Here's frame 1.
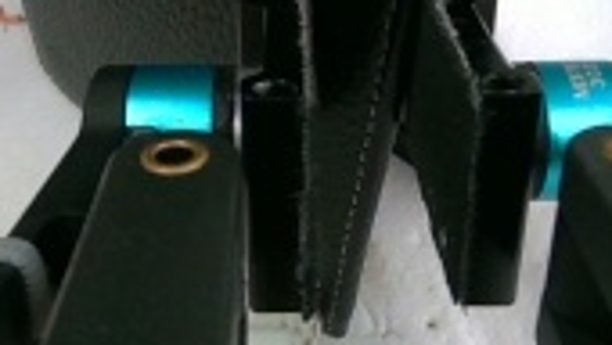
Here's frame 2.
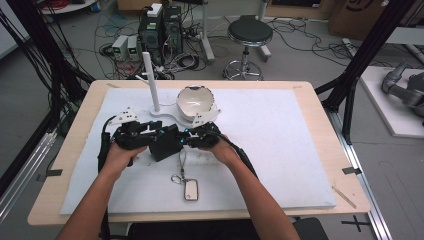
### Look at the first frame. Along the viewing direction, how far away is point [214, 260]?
around 6.2 cm

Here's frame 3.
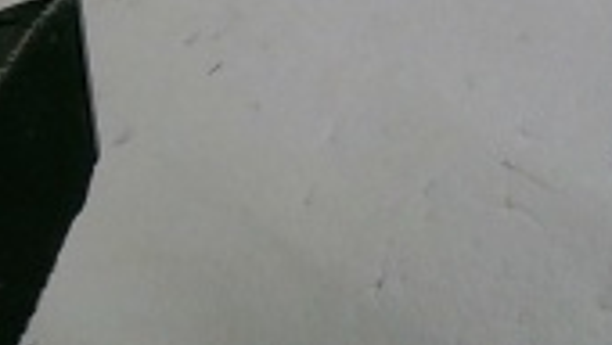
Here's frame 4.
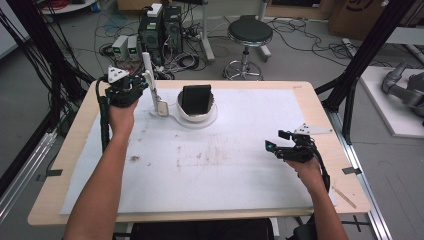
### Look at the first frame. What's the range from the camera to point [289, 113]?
around 8.1 cm

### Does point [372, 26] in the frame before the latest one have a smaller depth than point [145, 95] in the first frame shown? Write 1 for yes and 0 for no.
0

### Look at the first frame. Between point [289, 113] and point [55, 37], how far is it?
around 10.4 cm

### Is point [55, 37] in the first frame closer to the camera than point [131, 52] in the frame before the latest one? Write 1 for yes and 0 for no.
1

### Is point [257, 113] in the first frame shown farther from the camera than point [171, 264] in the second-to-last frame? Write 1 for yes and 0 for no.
0

